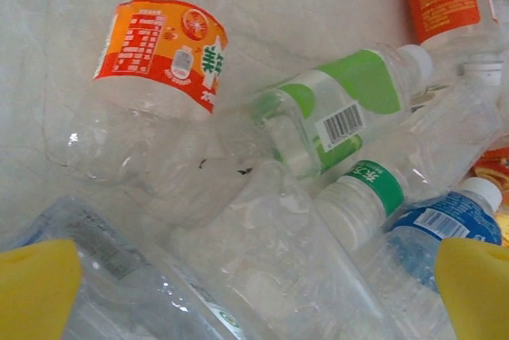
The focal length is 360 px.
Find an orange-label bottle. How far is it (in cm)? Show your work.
Location: (169, 43)
Endpoints: (111, 32), (222, 63)
Size in pixels = √((222 − 111)² + (63 − 32)²) = 115 px
True size ≈ 5.4 cm
Distance from the camera = focal length × true size ÷ size in pixels = 360 × 5.4 ÷ 115 = 16.9 cm
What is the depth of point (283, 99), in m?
0.18
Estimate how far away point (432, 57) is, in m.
0.33
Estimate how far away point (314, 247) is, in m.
0.15
